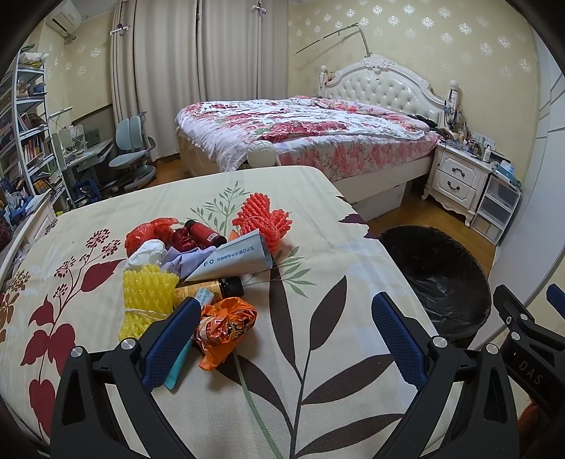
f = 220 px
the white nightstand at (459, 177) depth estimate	1.27 metres
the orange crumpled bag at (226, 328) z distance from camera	0.14 metres
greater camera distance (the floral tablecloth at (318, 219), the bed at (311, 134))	The bed
